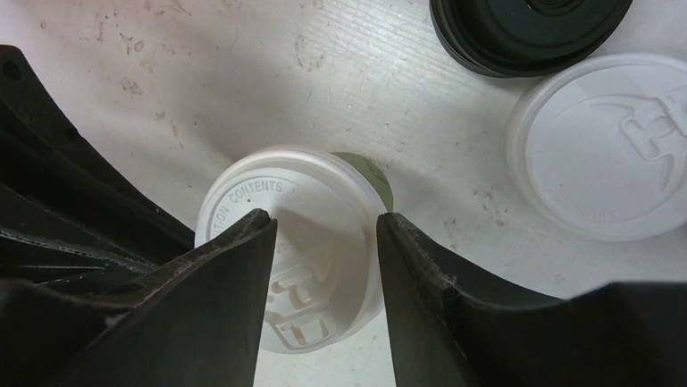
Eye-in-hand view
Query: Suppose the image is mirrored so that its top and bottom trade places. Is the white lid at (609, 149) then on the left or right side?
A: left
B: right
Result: B
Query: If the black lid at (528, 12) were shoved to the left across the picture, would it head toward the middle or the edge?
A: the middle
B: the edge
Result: A
